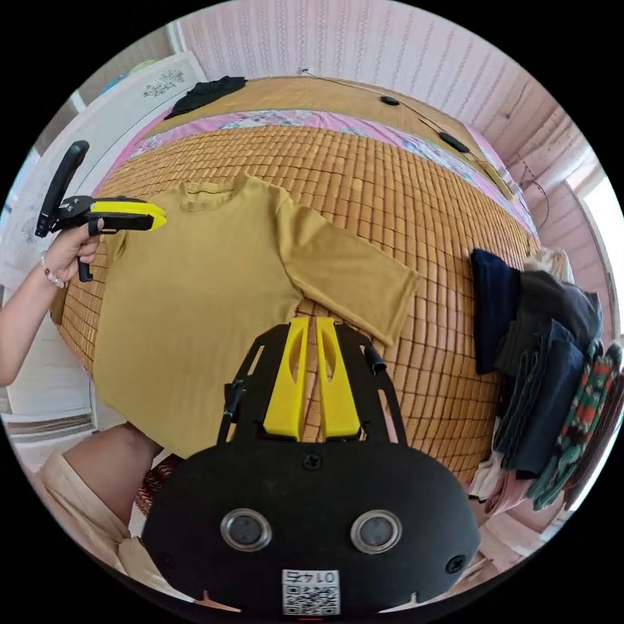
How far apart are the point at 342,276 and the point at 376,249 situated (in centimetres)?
8.3

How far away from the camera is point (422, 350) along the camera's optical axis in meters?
0.263

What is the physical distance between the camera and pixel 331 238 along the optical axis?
29.1 centimetres

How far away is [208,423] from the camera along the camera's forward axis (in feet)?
0.764

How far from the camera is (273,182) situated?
1.023 feet

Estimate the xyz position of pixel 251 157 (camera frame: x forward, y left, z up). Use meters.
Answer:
(0.326, 0.150, 0.386)

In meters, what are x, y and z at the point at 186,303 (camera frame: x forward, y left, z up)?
(0.266, 0.217, 0.023)

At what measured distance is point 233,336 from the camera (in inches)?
10.23

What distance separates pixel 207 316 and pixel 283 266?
5.79 inches

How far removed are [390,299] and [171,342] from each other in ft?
1.216

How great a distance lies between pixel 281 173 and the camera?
1.037 feet

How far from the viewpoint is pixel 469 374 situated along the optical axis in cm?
25.9

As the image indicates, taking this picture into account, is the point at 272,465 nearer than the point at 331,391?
Yes

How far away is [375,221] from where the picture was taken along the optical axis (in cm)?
30.1

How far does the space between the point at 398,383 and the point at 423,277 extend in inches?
7.47

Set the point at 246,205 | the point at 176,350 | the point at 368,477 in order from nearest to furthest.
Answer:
the point at 368,477
the point at 176,350
the point at 246,205

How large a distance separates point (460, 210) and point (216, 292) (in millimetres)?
584

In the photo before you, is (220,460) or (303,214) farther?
(303,214)

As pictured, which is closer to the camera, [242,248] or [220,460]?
[220,460]

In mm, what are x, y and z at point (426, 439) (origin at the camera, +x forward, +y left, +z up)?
(241, -198, -215)

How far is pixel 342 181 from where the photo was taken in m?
0.316

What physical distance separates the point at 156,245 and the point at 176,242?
0.058m

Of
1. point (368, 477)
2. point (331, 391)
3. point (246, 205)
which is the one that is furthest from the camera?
point (246, 205)
